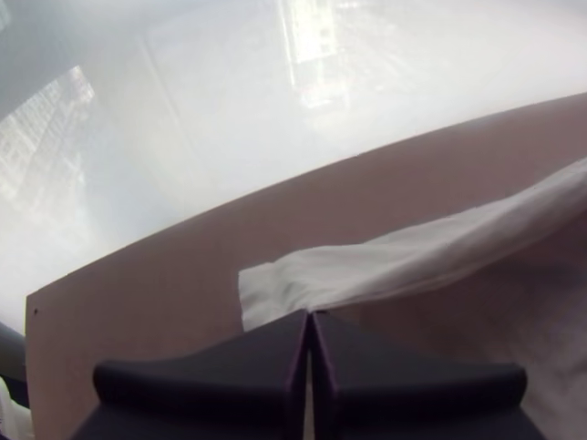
<question>Report the depth value at the spot at 319,25.
A. 60.4 cm B. 29.9 cm</question>
<answer>B.</answer>
<question>So how far away from us is the spot at 193,295 in this picture?
A. 234.3 cm B. 23.9 cm C. 51.2 cm D. 109.5 cm</question>
<answer>B.</answer>
<question>From where this photo was taken, how far away is the spot at 239,188?
A. 41.3 cm B. 82.8 cm</question>
<answer>A.</answer>
